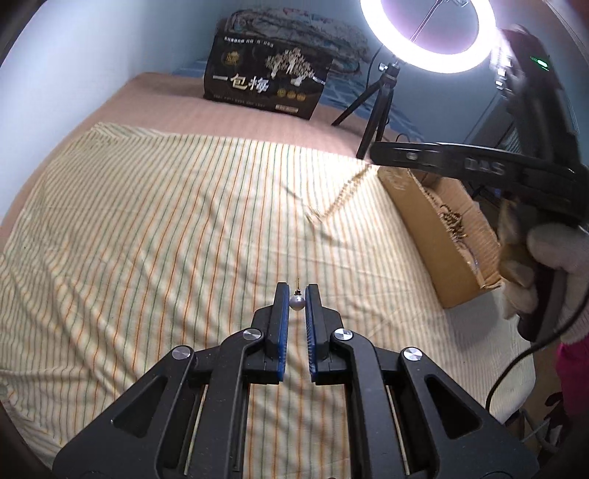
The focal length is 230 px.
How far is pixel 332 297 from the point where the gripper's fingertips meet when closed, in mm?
82

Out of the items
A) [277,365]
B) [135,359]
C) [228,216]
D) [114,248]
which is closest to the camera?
[277,365]

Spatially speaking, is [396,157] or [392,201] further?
[392,201]

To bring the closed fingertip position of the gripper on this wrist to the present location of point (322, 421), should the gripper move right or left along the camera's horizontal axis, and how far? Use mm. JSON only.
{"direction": "right", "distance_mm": 21}

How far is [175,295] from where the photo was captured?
15.8 centimetres

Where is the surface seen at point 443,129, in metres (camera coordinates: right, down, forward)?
(1.349, -0.939, 1.589)

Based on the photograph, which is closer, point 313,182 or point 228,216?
point 228,216

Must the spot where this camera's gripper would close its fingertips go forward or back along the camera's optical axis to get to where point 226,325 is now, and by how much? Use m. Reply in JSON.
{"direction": "forward", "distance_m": 0.029}

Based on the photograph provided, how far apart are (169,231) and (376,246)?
226mm

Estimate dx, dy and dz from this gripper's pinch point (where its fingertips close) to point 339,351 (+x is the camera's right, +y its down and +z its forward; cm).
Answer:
(1.6, 0.8, -5.8)

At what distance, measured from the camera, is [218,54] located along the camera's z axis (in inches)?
12.20

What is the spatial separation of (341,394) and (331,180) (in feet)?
0.86

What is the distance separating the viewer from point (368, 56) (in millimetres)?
838

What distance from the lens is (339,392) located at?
14.8 centimetres

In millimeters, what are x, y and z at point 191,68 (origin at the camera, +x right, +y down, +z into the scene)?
(-355, -561, 563)

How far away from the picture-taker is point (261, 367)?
0.07m

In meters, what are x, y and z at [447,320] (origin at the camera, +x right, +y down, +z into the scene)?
(0.190, 0.109, 0.222)

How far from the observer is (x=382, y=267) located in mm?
241

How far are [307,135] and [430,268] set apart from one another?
0.30 metres

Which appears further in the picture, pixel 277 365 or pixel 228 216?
pixel 228 216

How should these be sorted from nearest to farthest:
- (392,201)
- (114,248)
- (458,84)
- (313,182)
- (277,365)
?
(277,365), (114,248), (313,182), (392,201), (458,84)

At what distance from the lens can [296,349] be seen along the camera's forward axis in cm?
16.3

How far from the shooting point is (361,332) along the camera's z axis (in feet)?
0.61

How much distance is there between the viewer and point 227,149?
28.3 centimetres

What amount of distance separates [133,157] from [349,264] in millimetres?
291

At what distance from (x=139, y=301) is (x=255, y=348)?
0.13 metres

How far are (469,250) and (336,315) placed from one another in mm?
370
